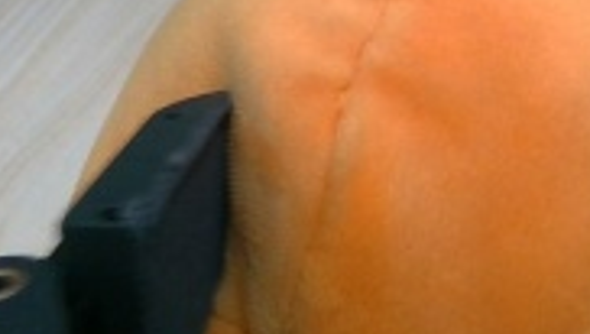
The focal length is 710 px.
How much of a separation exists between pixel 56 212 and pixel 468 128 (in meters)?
0.151

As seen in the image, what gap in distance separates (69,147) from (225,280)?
140 mm

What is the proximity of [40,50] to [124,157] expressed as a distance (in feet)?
0.602

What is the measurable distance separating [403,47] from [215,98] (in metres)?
0.027

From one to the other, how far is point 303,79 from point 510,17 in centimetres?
3.2

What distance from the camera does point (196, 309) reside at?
3.29 inches

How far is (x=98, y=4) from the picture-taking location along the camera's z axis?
25.6 cm

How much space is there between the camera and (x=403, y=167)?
8.8 cm

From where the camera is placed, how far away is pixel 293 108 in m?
0.090

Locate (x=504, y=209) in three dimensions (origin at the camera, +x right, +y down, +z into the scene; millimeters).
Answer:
(25, 5, 82)

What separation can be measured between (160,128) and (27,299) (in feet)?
0.093

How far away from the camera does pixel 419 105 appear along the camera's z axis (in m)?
0.091

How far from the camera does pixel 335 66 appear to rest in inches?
3.51

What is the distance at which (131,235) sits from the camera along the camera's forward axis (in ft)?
0.218

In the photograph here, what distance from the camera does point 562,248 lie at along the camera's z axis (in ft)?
0.266

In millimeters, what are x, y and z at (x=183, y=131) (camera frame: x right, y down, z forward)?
(-13, -4, 86)

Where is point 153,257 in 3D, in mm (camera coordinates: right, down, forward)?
(-13, 8, 69)

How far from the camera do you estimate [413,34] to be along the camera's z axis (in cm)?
9.9
